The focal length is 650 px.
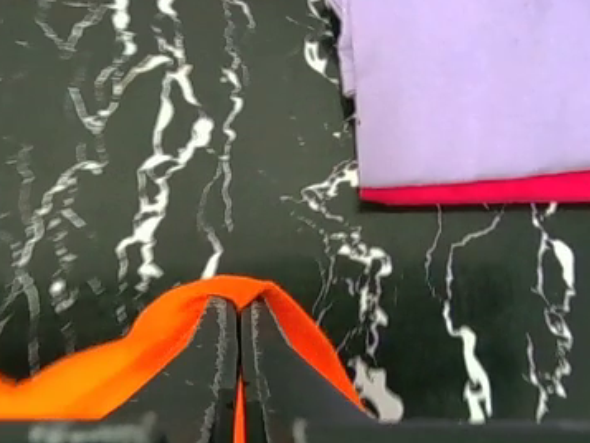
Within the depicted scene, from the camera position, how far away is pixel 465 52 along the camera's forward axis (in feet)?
1.233

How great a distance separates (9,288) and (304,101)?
8.53 inches

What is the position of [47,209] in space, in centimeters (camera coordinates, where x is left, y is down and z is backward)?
(15.7, -0.8, -39.8)

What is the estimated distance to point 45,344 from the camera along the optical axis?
1.203 ft

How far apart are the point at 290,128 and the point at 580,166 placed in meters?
0.166

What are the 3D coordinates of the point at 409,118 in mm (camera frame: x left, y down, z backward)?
(-64, -58, -372)

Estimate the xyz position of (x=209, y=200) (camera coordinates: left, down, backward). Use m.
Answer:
(0.053, -0.013, -0.393)

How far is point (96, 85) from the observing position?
0.429 m

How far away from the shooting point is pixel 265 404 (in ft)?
0.280

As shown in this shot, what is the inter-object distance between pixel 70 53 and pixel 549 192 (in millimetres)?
321

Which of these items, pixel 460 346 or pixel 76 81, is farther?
pixel 76 81

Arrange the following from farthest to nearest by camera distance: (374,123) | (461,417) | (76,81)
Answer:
(76,81), (374,123), (461,417)

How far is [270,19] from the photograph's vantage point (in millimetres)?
438

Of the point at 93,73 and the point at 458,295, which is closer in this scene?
the point at 458,295

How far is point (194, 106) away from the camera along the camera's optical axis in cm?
41.8

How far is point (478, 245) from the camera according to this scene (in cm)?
37.3

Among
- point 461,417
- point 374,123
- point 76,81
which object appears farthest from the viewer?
point 76,81

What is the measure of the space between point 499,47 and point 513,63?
0.013 metres

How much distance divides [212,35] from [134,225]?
14.3 centimetres

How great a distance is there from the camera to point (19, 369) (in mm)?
362

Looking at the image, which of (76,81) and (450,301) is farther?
(76,81)

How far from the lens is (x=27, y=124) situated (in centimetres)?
42.1
